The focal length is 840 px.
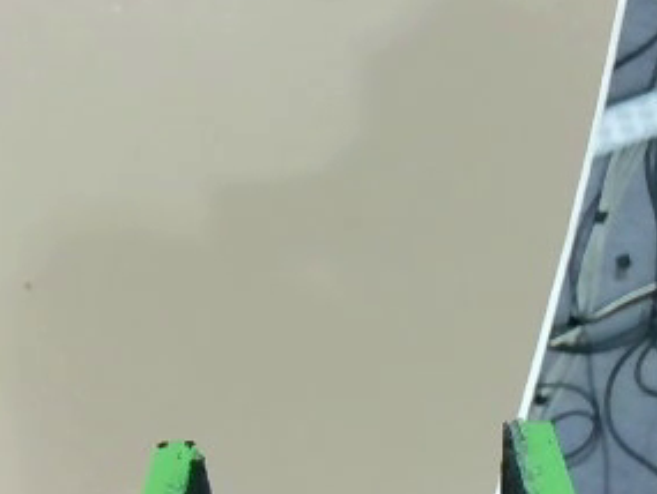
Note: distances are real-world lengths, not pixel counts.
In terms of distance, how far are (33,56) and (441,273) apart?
0.160 metres

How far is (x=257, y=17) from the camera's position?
260mm

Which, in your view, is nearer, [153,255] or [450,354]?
[153,255]

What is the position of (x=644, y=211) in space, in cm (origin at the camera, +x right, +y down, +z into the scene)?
(46.5, -5.6, 117.2)

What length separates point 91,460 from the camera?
0.323 metres

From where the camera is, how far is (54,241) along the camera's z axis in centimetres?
28.7

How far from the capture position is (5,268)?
0.290 metres

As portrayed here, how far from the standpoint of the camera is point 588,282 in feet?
3.960

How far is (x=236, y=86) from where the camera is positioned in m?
0.268

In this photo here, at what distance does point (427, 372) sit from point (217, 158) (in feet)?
0.372

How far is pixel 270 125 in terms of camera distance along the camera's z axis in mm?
274

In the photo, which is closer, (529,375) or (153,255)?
(153,255)

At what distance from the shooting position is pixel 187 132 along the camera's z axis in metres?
0.274

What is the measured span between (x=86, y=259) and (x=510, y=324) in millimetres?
157

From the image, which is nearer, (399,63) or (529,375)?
(399,63)

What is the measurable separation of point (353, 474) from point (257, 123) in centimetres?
14.9

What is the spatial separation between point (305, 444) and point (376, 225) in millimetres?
96

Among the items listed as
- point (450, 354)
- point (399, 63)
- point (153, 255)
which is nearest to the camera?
point (399, 63)

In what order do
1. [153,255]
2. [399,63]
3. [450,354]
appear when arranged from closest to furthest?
[399,63] → [153,255] → [450,354]

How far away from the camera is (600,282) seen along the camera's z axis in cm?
120.8

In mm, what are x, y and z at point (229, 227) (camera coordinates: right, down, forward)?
(-34, -7, 287)

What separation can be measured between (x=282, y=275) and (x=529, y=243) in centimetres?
8.9

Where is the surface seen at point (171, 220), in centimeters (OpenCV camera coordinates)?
(-5.4, -0.9, 28.5)
